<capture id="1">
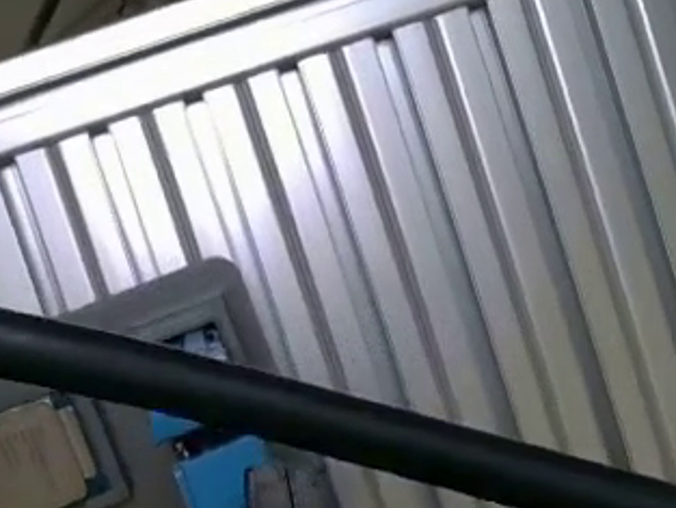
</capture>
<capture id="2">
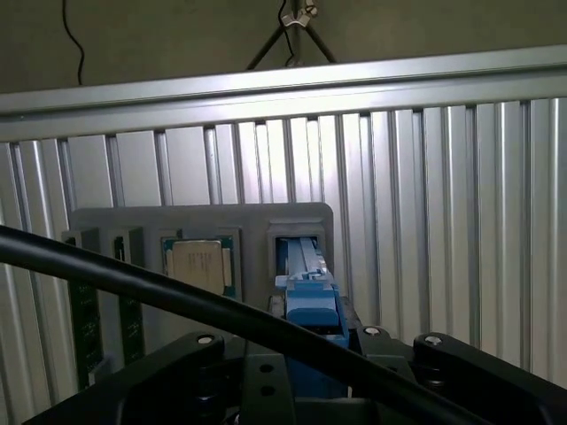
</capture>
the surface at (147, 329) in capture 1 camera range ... 12.6 inches
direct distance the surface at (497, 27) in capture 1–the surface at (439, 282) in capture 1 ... 4.2 inches
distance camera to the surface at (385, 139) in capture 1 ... 13.7 inches
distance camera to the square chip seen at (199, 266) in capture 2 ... 10.2 inches
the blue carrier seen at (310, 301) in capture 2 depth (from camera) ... 5.0 inches
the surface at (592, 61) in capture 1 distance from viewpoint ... 14.4 inches
